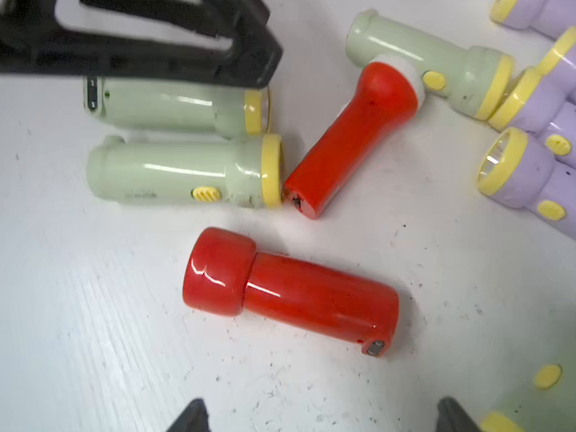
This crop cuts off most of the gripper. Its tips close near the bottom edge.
the pale green flashlight near (565, 395) camera distance = 20 cm.
the pale green flashlight near (565, 395) left/right from fingers = Right by 13 cm.
